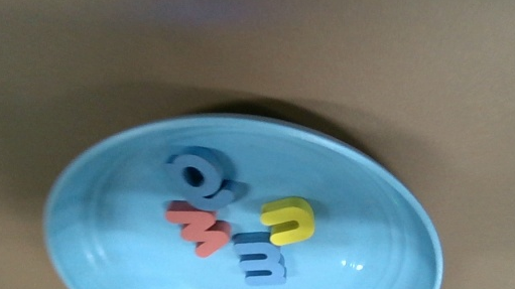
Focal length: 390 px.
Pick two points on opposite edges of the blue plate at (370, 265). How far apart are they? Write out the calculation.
True size ≈ 18.4 cm
Edge pixels: (47, 203), (439, 284)
Size in pixels = sqrt((439 - 47)^2 + (284 - 203)^2) = 400 px
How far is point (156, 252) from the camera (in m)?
0.220
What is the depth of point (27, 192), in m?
0.207
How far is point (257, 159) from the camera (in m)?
0.171
